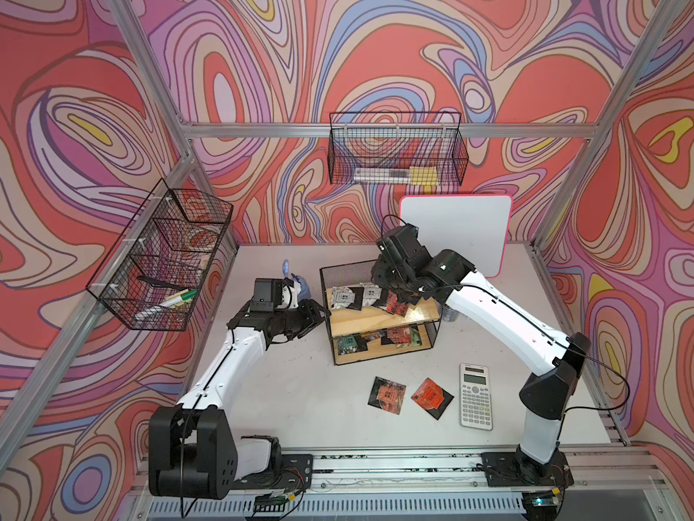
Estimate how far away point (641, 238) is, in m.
0.78
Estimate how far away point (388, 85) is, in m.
0.85
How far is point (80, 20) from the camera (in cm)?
61.3
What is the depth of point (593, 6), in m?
0.72
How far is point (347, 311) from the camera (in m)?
0.84
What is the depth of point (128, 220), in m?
0.69
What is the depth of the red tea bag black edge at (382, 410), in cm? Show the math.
Edges: (367, 404), (398, 415)
Real size ≈ 8.7 cm
Apparent size = √((398 - 367)² + (415 - 404)²) = 33 px
Focal length ≈ 320 px
Depth = focal length × real size / apparent size = 320 × 8.7 / 33 = 84.4 cm
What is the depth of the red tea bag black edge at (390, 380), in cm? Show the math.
Edges: (375, 375), (405, 384)
Real size ≈ 8.7 cm
Apparent size = √((405 - 375)² + (384 - 375)²) = 31 px
Depth = focal length × real size / apparent size = 320 × 8.7 / 31 = 89.8 cm
